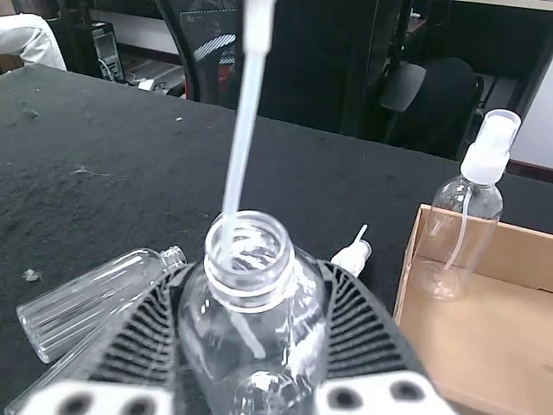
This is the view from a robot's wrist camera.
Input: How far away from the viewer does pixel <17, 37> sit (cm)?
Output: 126.9
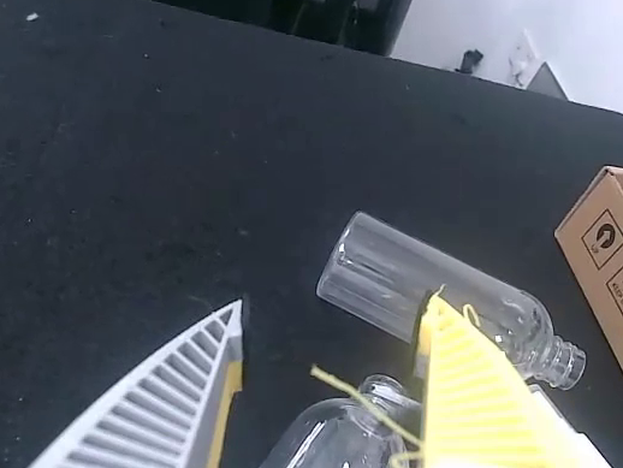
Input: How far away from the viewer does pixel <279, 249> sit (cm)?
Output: 27.5
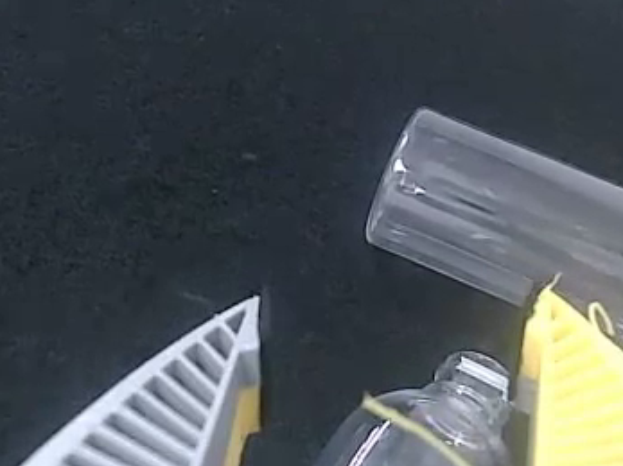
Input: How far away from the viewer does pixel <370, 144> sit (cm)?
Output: 28.3
